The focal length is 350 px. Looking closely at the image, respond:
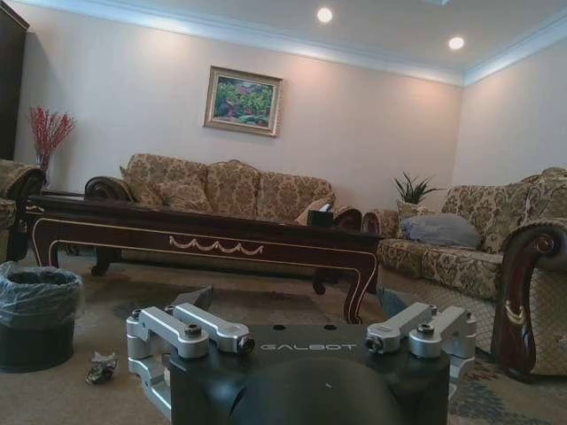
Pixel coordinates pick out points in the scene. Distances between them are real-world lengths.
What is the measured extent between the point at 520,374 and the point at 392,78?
3.29 meters

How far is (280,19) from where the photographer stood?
3.38m

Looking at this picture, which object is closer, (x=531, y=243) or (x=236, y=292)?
(x=531, y=243)

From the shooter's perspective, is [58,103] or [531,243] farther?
[58,103]

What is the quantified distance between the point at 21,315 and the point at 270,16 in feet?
10.84

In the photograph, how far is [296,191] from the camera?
10.971ft

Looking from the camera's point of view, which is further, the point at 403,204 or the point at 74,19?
the point at 74,19

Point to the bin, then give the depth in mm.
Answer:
[35, 314], 983 mm

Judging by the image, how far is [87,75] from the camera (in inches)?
130.89

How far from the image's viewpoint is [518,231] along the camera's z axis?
1374mm

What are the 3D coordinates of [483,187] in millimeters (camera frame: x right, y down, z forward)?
(1456, -201, 2447)

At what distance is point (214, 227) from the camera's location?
1603mm

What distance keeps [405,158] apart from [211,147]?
2.12 meters

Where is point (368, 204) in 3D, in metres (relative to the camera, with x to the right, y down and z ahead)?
(0.966, -0.114, 3.753)

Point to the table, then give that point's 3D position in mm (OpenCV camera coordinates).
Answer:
(196,235), at (-381, 95, 1599)

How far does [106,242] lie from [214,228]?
1.577ft

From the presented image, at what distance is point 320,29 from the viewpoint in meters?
3.46

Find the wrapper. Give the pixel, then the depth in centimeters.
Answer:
(100, 367), 98.5 centimeters

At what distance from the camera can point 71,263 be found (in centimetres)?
240.9

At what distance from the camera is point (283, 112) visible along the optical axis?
363.2cm
